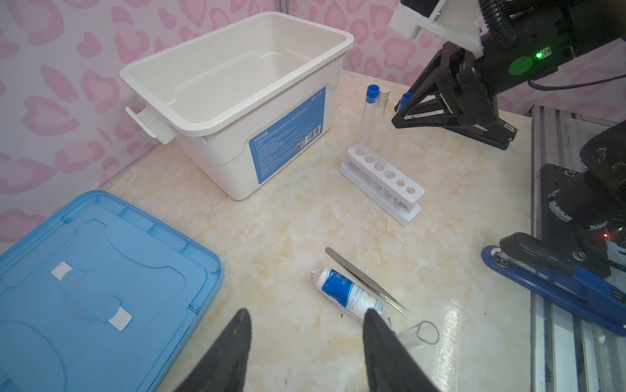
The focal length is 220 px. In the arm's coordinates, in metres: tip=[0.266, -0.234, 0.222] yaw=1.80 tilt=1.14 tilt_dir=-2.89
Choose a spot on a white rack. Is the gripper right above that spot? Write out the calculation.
White rack: pixel (400, 190)
Where the gripper would land: (310, 360)
Offset right in the picture ≈ 0.145 m
Offset up in the picture ≈ 0.197 m
Picture right, in the arm's axes = (cos(yaw), sin(yaw)) = (cos(1.80), sin(1.80)) = (-0.227, 0.974)
Picture up, in the arm's axes = (-sin(yaw), cos(yaw)) = (-0.974, -0.227)
Move = offset right × picture right + offset up × picture up = 0.145 × (-0.227, 0.974) + 0.197 × (-0.974, -0.227) = (-0.225, 0.097) m
Target = tip + move = (0.266, -0.234) + (-0.225, 0.097) = (0.041, -0.137) m
Length of the move = √((-0.225)² + 0.097²) = 0.245 m
Lined up (within 0.02 m)? 0.245 ≥ 0.02, so no
